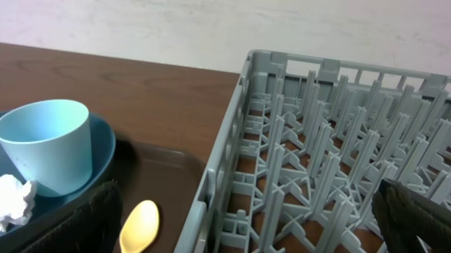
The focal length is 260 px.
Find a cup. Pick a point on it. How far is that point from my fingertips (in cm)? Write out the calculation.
Where the fingertips would meet: pixel (242, 203), depth ≈ 9.5 cm
Cup: pixel (41, 132), depth ≈ 27.4 cm
Ahead = object depth - fingertip depth = 27.4 - 9.5 = 17.9 cm
Right of the fingertips ≈ -21.6 cm
Down from the fingertips ≈ -0.9 cm
Distance = √(ahead² + right² + down²) = √(17.9² + (-21.6)² + (-0.9)²) = 28.1 cm
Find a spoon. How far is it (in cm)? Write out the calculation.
Pixel: (138, 233)
Edge pixels: (125, 221), (155, 235)
Apparent size = √((155 - 125)² + (235 - 221)²) = 33 px
Actual size ≈ 3.3 cm
Depth = focal length · actual size / apparent size = 260 · 3.3 / 33 = 26.0 cm
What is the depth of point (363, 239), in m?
0.27
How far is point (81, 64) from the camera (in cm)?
57.8
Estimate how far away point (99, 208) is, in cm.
8.2
